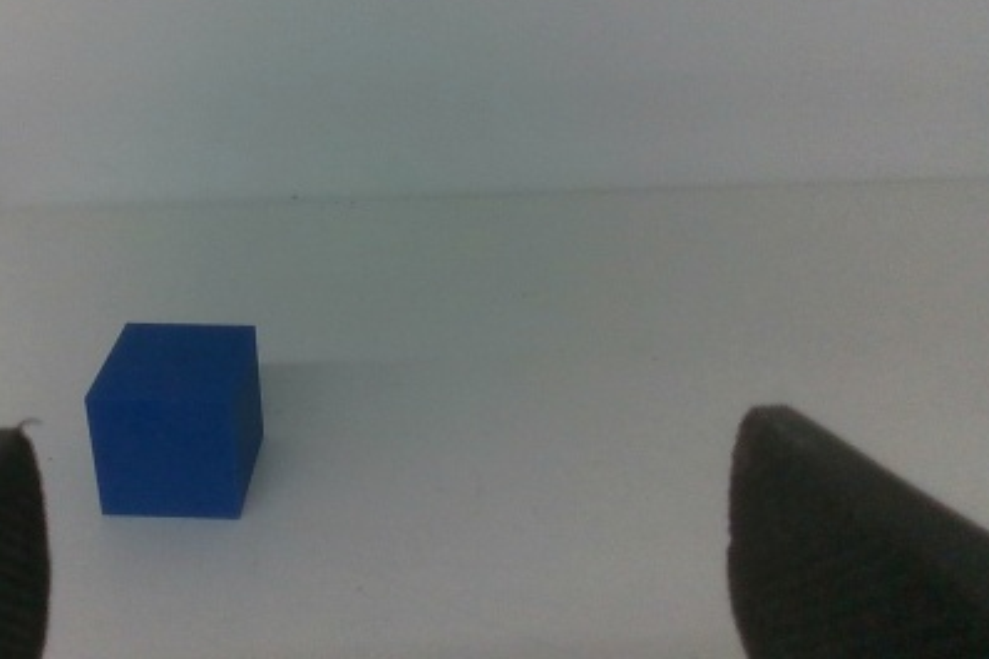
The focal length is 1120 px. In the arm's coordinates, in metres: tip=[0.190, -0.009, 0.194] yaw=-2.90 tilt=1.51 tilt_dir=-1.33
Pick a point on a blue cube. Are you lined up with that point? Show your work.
Blue cube: at (177, 389)
Spot straight below the gripper: below the picture
Gap right in the picture ≈ -0.066 m
Gap up in the picture ≈ 0.230 m
Picture right, in the arm's axes = (cos(yaw), sin(yaw)) = (cos(-2.90), sin(-2.90)) = (-0.971, -0.239)
Picture up, in the arm's axes = (-sin(yaw), cos(yaw)) = (0.239, -0.971)
Move = gap right × picture right + gap up × picture up = -0.066 × (-0.971, -0.239) + 0.230 × (0.239, -0.971) = (0.119, -0.208) m
New position = tip + move = (0.190, -0.009) + (0.119, -0.208) = (0.309, -0.217) m
Distance to move = √(0.119² + (-0.208)²) = 0.240 m
Lined up (within 0.02 m)? 0.240 ≥ 0.02, so no
